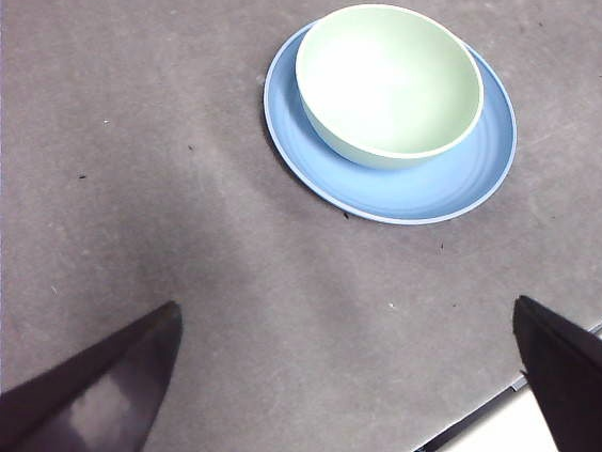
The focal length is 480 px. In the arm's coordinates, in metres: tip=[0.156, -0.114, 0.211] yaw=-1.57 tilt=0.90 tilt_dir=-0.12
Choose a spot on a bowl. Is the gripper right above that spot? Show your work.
Bowl: at (390, 84)
Spot straight below the gripper: (301, 411)
Gap right in the image ≈ 0.059 m
Gap up in the image ≈ 0.250 m
Image right, in the arm's axes = (cos(yaw), sin(yaw)) = (cos(-1.57), sin(-1.57)) = (0.001, -1.000)
Image up, in the arm's axes = (-sin(yaw), cos(yaw)) = (1.000, 0.001)
Move = gap right · image right + gap up · image up = 0.059 · (0.001, -1.000) + 0.250 · (1.000, 0.001) = (0.250, -0.059) m
New position = tip + move = (0.156, -0.114) + (0.250, -0.059) = (0.406, -0.173) m
Distance to move = √(0.250² + (-0.059)²) = 0.257 m
Lined up (within 0.02 m)? 0.257 ≥ 0.02, so no
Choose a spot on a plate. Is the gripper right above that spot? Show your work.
Plate: at (448, 180)
Spot straight below the gripper: (301, 411)
Gap right in the image ≈ 0.104 m
Gap up in the image ≈ 0.165 m
Image right, in the arm's axes = (cos(yaw), sin(yaw)) = (cos(-1.57), sin(-1.57)) = (0.001, -1.000)
Image up, in the arm's axes = (-sin(yaw), cos(yaw)) = (1.000, 0.001)
Move = gap right · image right + gap up · image up = 0.104 · (0.001, -1.000) + 0.165 · (1.000, 0.001) = (0.165, -0.104) m
New position = tip + move = (0.156, -0.114) + (0.165, -0.104) = (0.321, -0.218) m
Distance to move = √(0.165² + (-0.104)²) = 0.195 m
Lined up (within 0.02 m)? 0.195 ≥ 0.02, so no
